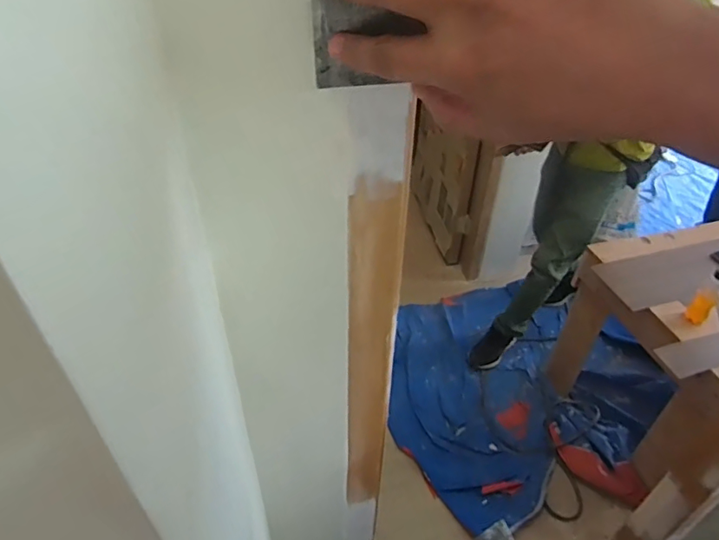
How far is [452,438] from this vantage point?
1.745m

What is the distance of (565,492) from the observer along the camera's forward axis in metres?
1.592

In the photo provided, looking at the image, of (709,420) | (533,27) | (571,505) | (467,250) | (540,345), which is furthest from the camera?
(467,250)

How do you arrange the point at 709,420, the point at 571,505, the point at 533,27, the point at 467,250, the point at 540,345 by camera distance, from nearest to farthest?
the point at 533,27
the point at 709,420
the point at 571,505
the point at 540,345
the point at 467,250

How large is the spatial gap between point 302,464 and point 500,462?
124.9 cm

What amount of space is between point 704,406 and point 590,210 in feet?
2.266

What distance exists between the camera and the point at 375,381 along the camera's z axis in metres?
0.526

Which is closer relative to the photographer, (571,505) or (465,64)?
(465,64)

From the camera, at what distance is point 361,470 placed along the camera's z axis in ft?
2.121

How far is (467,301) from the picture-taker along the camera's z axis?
2.175 meters

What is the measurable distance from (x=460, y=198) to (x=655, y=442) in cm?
121.0

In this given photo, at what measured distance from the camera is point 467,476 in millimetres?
1634

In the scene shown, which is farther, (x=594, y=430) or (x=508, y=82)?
(x=594, y=430)

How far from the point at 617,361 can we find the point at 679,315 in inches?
29.96

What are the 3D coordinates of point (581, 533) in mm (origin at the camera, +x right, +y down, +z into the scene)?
(661, 782, 1493)

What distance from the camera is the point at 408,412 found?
1.809 m

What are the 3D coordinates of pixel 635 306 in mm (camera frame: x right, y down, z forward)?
(769, 100, 1391)

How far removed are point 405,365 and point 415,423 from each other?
26.1 cm

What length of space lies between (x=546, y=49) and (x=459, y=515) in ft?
5.183

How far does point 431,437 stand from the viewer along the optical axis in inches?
69.00

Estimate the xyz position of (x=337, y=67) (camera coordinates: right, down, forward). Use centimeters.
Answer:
(-1.2, -11.9, 30.2)

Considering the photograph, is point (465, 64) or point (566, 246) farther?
point (566, 246)

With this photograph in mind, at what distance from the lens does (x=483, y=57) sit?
0.221m
